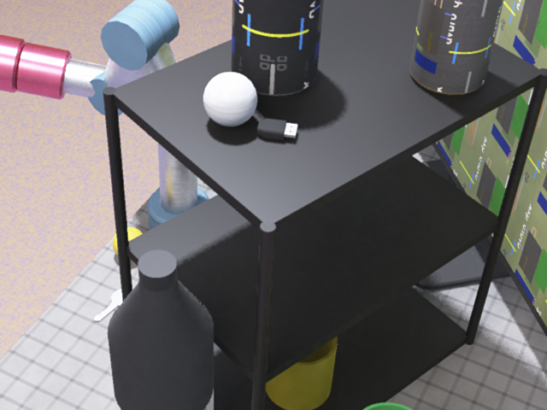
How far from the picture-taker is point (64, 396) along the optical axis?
103.5cm

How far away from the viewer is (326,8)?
0.92 m

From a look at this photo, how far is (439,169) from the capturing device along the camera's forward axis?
132.1cm

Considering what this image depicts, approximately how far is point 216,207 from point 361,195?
0.491 feet

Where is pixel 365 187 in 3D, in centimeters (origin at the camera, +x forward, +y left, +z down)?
(101.1, -9.5, -1.8)

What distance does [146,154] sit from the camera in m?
2.77

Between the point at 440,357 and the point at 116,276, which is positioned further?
the point at 116,276

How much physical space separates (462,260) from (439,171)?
16.7 cm

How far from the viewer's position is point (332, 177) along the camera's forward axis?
2.444 ft

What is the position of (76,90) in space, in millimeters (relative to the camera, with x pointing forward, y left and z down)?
(1291, 261, -152)

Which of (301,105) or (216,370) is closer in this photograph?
(301,105)

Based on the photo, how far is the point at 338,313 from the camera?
2.897 feet

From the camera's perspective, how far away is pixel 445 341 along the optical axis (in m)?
1.10

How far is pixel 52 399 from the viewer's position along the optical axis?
103.2 cm

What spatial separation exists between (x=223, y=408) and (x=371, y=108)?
0.38 metres

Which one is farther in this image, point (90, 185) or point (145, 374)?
point (90, 185)

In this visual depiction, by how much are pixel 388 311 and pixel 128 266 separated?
0.33 meters
